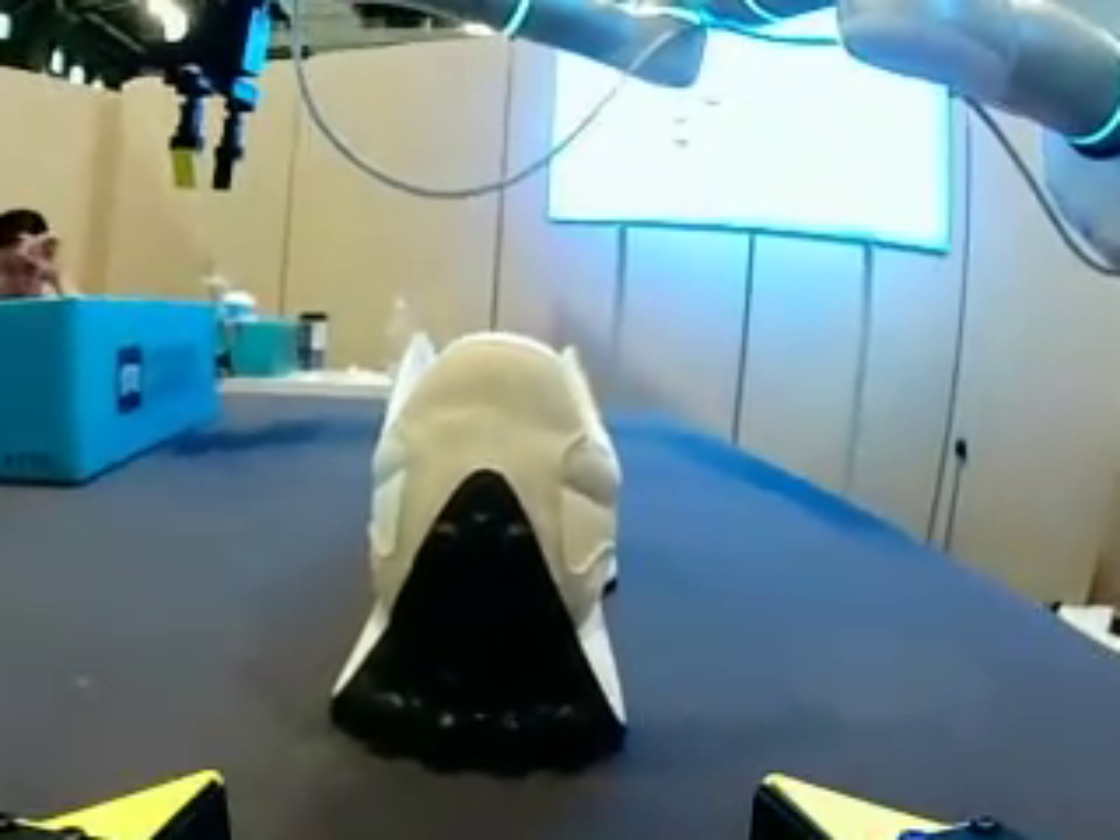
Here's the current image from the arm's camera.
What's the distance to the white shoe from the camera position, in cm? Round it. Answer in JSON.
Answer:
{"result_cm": 20}
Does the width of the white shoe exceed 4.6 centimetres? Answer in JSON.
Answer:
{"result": true}
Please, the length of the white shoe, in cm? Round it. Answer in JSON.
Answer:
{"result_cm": 12}
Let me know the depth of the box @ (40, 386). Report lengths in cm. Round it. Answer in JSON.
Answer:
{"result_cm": 47}
